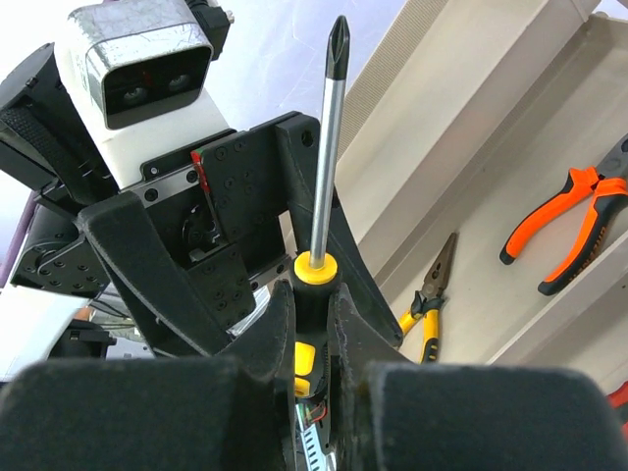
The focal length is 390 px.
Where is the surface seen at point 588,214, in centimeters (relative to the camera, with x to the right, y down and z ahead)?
(19.8, -1.9, 27.7)

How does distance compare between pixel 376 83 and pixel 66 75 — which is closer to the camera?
pixel 66 75

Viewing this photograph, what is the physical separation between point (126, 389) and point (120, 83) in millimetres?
125

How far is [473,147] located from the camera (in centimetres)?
31.1

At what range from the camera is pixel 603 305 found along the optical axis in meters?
0.365

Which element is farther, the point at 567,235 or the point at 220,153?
the point at 567,235

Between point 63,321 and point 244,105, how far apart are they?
1.348 ft

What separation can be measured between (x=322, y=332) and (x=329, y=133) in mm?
52

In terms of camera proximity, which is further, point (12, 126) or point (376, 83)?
point (376, 83)

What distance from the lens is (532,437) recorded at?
30 millimetres

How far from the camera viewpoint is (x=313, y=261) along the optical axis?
0.415ft

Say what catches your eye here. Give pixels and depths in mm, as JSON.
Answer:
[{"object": "black-and-yellow screwdriver", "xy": [329, 147], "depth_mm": 107}]

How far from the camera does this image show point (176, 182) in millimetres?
164

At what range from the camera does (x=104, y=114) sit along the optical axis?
0.457ft

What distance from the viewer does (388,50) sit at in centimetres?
40.5

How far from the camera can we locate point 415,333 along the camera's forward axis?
14.76 inches

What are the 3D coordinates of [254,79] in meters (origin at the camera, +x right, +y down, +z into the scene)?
(-0.094, -0.238, 0.570)

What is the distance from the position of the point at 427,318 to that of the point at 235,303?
218mm
